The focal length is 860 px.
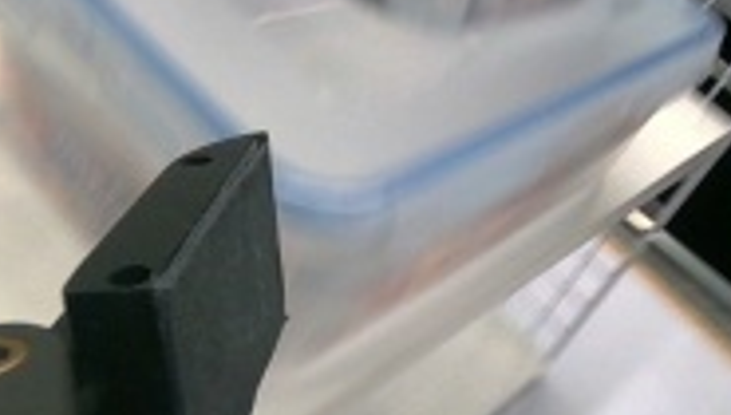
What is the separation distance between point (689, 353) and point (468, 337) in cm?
18.3

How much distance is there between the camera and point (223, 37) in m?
0.173

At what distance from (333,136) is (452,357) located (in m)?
0.332

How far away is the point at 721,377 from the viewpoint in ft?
1.843

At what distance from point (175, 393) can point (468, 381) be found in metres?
0.403

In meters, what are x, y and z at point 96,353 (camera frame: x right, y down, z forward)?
(-0.023, 0.013, 0.079)

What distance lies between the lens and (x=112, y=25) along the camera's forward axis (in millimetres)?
167

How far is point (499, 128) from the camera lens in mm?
183

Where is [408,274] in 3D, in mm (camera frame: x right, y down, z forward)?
(10, 15, 194)

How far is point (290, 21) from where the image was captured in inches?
7.22

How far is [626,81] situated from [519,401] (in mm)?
306

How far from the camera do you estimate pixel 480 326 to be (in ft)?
1.636

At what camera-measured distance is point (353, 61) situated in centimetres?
18.1

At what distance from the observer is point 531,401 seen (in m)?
0.491

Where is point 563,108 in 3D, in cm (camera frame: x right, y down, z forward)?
(4.7, -2.3, 19.8)

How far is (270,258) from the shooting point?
0.111 meters
